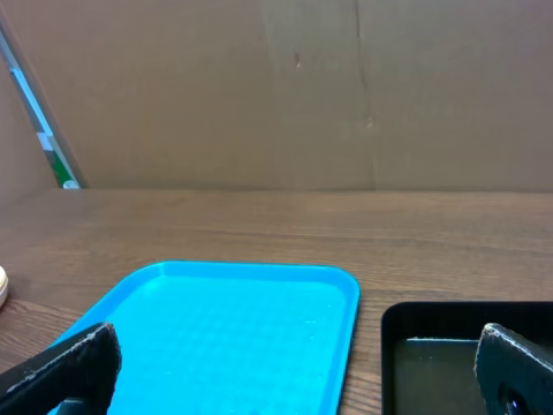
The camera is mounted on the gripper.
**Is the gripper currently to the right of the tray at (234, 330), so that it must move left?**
Yes

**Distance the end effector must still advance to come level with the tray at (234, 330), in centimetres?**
21.8cm

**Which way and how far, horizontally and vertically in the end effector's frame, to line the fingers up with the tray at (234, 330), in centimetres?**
Left by 6.4cm, down by 19.9cm

